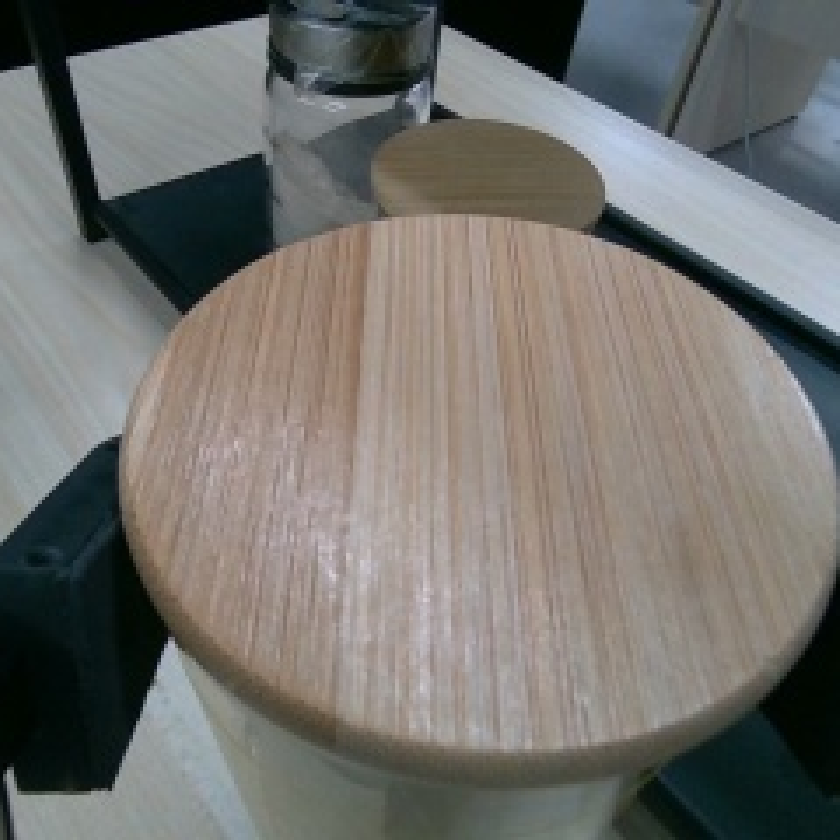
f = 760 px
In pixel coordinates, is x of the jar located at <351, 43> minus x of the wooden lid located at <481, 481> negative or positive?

negative

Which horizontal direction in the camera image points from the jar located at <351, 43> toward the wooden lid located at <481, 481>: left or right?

right

